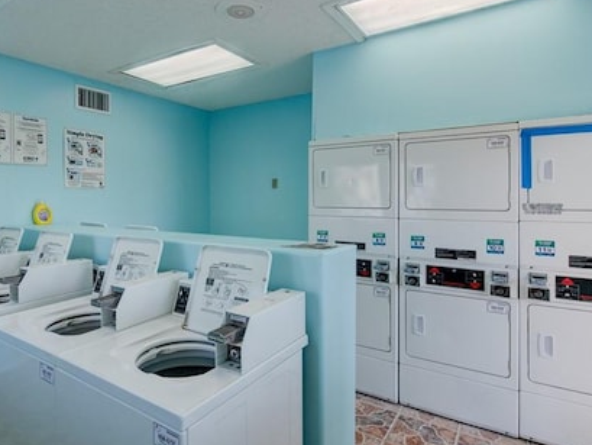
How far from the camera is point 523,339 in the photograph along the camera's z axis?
253 centimetres

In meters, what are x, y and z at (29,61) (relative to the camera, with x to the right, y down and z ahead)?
(-2.35, -1.42, 3.11)

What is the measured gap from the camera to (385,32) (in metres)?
3.02

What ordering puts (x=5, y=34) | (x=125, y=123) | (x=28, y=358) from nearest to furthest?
1. (x=28, y=358)
2. (x=5, y=34)
3. (x=125, y=123)

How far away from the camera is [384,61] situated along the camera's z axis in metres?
3.07

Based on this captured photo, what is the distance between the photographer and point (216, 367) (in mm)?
1340

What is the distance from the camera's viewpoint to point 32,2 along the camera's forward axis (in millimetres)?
2193

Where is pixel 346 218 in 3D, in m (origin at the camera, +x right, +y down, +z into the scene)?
(0.36, -0.04, 3.02)

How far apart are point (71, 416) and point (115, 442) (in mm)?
249

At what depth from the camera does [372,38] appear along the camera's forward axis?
308cm

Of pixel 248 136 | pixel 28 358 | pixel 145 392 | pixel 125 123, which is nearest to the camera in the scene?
pixel 145 392

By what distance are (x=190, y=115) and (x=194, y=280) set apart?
365 cm

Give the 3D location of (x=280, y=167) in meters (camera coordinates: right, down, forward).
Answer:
(-0.22, -0.68, 4.73)

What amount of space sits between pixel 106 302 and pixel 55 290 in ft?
2.61

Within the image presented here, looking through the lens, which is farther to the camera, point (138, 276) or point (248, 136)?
point (248, 136)

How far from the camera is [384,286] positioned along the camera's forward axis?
2899mm

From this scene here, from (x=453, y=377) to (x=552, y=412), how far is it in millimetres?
507

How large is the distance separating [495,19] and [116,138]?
349 centimetres

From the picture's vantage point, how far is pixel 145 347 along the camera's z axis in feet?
4.89

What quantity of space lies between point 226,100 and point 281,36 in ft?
6.35

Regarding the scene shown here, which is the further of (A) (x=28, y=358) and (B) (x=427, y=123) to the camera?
(B) (x=427, y=123)

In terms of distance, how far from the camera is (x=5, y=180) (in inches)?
117

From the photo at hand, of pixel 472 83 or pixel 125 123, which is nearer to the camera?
pixel 472 83
